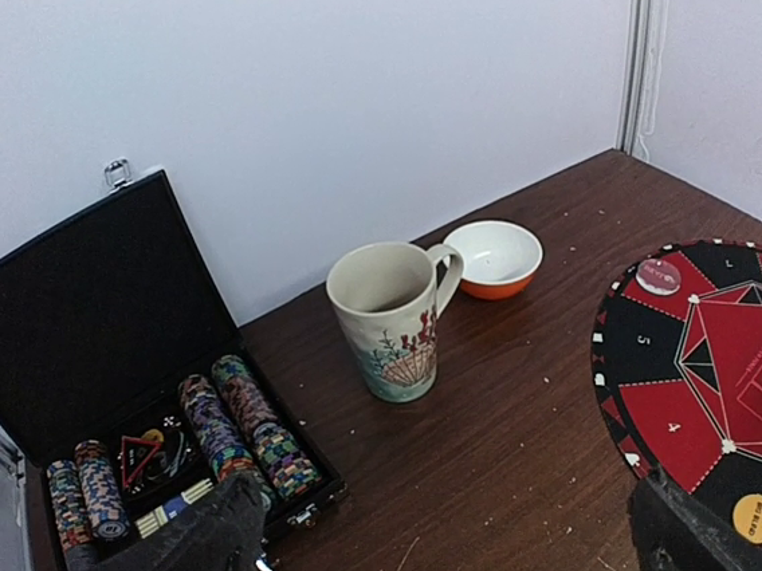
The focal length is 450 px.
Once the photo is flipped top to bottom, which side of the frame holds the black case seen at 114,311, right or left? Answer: Left
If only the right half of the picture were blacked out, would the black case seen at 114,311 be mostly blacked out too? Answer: No
